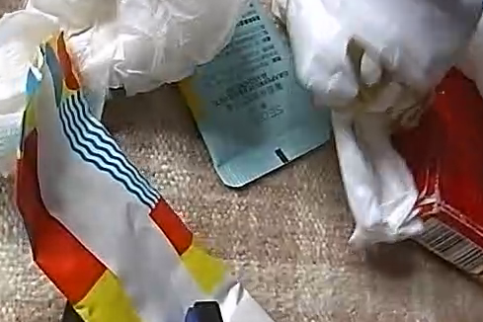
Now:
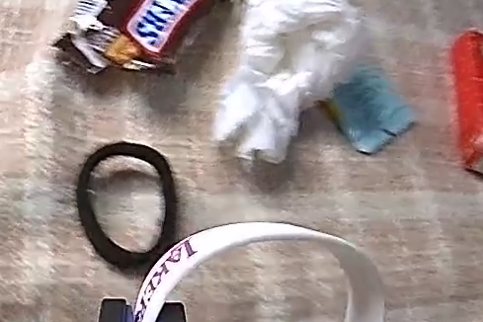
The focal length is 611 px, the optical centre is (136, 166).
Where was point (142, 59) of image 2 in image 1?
out of view
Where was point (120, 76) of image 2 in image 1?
out of view
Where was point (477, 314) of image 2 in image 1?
out of view
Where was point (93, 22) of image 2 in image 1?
out of view
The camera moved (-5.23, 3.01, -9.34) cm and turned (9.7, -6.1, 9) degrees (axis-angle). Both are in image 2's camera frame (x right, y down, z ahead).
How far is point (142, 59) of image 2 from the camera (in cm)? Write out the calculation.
In image 1: out of view, so can't triangulate
Depth ≈ 22.4 cm
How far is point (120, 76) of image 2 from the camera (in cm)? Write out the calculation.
In image 1: out of view, so can't triangulate
Depth ≈ 23.1 cm
